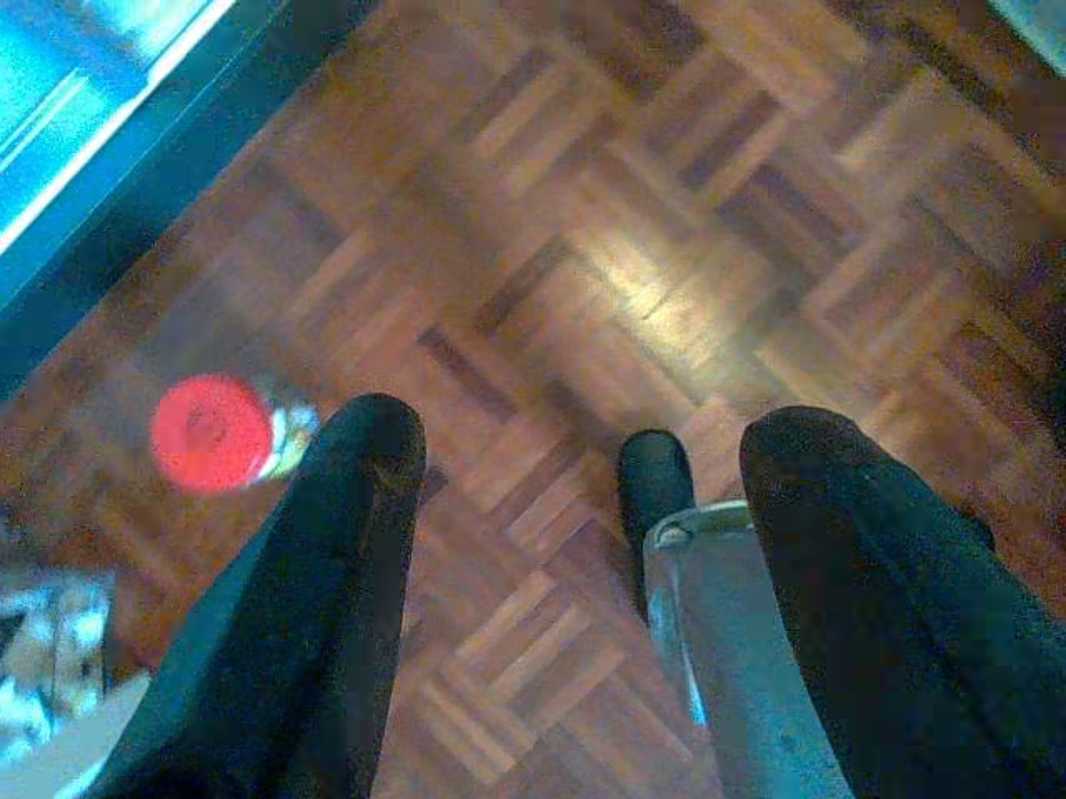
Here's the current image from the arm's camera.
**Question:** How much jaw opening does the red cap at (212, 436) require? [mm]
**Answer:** About 98mm, judging by the image.

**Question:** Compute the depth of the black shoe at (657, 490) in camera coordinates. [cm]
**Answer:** 60.5cm from the camera.

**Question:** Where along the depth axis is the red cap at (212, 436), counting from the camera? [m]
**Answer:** Somewhere near 0.552m.

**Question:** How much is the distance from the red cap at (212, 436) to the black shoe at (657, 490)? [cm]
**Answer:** My estimate is 37.8cm.

